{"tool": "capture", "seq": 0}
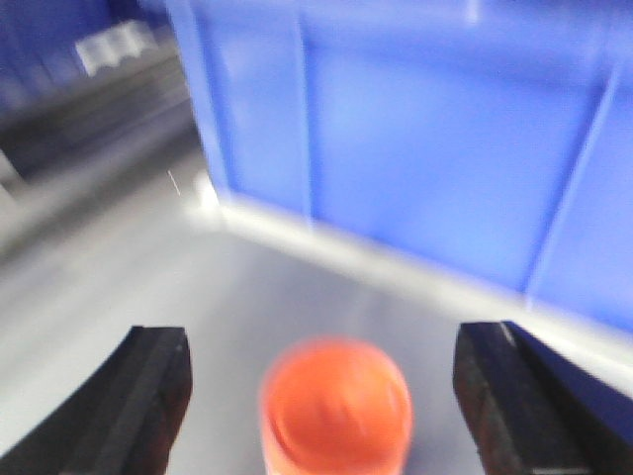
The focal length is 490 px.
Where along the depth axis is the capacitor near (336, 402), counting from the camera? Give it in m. 0.179 meters
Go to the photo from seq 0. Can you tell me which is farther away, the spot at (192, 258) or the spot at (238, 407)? The spot at (192, 258)
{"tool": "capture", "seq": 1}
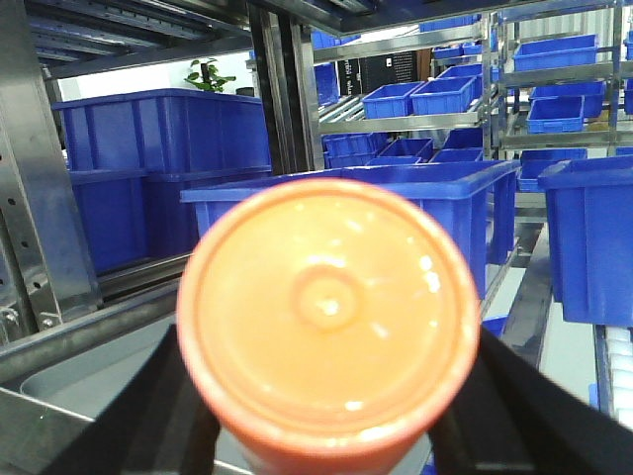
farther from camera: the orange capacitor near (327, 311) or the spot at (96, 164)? The spot at (96, 164)
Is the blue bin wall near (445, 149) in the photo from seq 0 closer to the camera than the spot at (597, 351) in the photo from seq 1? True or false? True
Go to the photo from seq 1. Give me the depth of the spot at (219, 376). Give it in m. 0.078 meters
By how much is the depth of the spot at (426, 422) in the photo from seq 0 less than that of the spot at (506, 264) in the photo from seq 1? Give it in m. 0.628 meters
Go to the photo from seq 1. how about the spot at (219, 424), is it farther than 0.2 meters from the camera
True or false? False
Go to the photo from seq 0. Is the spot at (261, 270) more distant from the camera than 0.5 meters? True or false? False
